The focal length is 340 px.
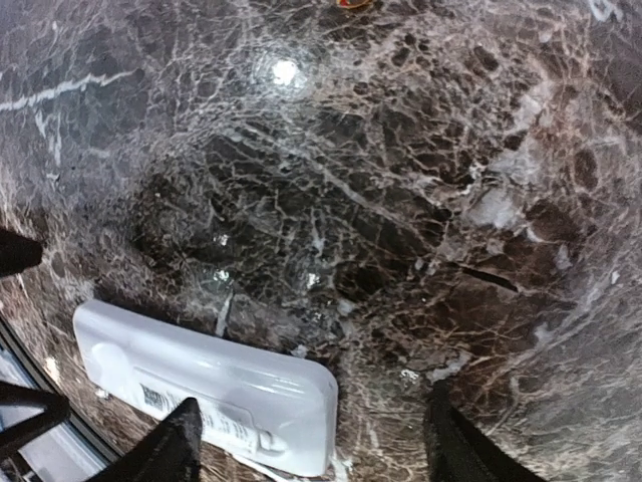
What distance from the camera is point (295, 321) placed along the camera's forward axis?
0.362ft

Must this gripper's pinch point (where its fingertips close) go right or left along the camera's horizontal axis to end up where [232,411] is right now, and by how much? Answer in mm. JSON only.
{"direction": "left", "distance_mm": 28}

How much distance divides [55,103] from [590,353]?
25.1 centimetres

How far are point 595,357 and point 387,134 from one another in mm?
94

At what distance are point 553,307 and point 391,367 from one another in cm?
5.3

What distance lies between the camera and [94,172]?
13.2 cm

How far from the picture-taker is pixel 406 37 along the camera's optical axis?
0.257 feet

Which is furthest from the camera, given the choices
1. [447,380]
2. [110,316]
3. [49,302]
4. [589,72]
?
[49,302]

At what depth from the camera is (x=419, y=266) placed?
9.2 centimetres

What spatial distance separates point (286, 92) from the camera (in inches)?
3.69

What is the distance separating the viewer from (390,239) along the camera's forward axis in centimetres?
9.3

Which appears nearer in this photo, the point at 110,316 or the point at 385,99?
the point at 385,99

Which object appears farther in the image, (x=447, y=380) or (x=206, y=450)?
(x=447, y=380)

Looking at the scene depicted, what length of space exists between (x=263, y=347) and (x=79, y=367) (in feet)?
0.514

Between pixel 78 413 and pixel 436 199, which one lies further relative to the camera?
pixel 78 413

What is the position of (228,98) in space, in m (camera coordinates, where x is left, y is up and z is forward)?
(0.026, 0.045, 0.101)

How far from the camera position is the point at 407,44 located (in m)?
0.079

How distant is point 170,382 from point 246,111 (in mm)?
100

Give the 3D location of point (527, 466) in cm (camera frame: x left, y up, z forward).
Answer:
(-8.0, -8.3, 9.1)

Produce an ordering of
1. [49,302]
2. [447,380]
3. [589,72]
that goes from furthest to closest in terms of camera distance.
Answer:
[49,302] > [447,380] > [589,72]

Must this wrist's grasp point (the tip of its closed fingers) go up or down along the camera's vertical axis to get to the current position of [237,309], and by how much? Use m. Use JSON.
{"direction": "up", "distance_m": 0.028}

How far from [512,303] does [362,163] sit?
0.058m

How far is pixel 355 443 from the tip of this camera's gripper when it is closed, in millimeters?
35

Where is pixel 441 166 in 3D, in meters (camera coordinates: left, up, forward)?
(-0.034, 0.020, 0.084)

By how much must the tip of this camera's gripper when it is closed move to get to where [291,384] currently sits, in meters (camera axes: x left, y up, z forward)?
(0.007, 0.008, 0.008)

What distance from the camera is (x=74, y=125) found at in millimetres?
132

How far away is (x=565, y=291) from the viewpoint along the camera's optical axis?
0.078 meters
